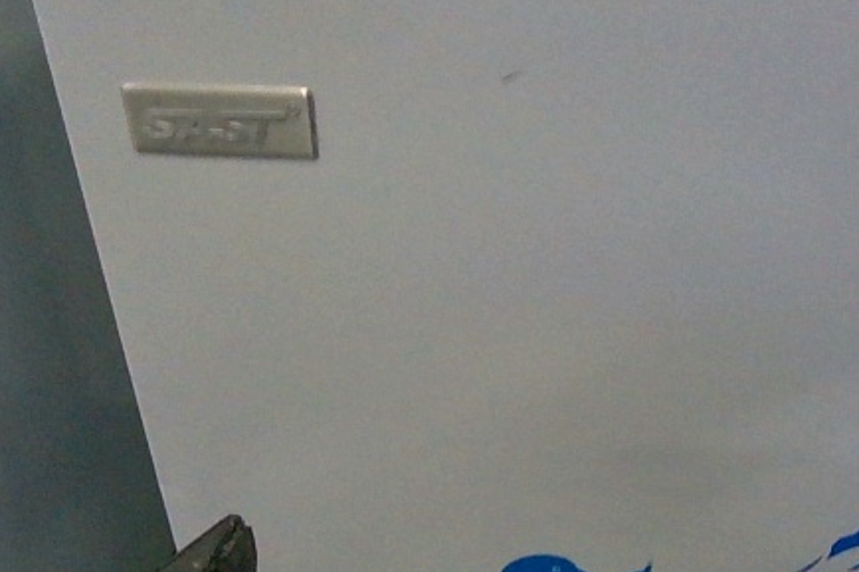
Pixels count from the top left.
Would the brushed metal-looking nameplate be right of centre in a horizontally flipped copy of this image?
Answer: yes
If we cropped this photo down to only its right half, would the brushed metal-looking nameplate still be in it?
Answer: no
